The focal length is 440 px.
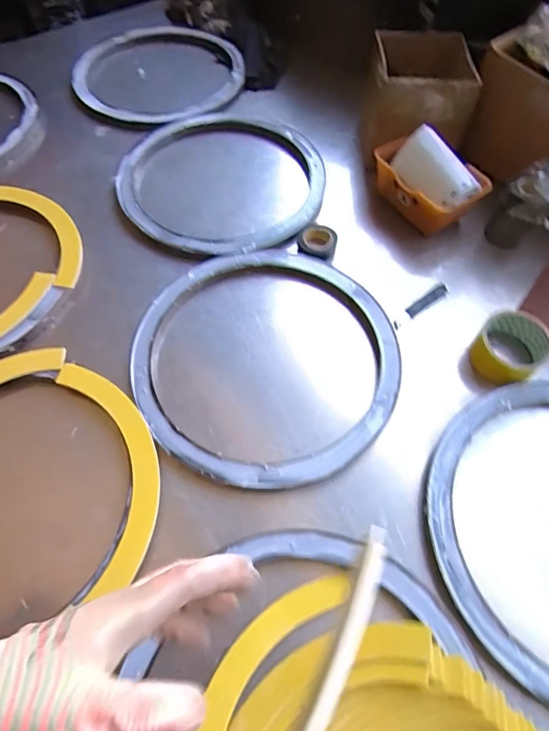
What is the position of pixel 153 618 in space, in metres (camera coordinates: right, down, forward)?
(-0.069, 0.144, 0.248)

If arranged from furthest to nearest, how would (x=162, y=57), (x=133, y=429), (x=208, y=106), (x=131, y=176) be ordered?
1. (x=162, y=57)
2. (x=208, y=106)
3. (x=131, y=176)
4. (x=133, y=429)

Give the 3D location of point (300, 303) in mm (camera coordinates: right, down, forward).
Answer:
(37, -88, 615)

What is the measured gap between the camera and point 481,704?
1.175 feet

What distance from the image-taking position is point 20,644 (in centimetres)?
22.9

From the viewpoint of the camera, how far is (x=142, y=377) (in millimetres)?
542

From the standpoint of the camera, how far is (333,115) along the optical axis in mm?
837

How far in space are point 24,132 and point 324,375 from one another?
2.223 ft

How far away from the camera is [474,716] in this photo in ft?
1.171

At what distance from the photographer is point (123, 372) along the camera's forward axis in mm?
563

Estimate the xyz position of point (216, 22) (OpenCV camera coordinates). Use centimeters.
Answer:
(-12.4, -73.2, 92.9)

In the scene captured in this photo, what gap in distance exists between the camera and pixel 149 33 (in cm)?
93.7

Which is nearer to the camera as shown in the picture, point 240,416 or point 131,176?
point 240,416

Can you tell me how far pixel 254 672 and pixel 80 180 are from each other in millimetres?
753

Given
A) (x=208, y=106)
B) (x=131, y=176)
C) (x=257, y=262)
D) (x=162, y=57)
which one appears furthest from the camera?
(x=162, y=57)

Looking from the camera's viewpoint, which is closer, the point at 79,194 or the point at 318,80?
the point at 79,194

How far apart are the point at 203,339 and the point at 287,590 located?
321mm

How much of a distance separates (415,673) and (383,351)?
0.347 meters

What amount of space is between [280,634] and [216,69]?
40.29 inches

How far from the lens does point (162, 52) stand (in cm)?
91.7

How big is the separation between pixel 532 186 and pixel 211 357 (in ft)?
1.619

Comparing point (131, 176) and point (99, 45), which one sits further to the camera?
point (99, 45)

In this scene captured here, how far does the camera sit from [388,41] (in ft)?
2.251
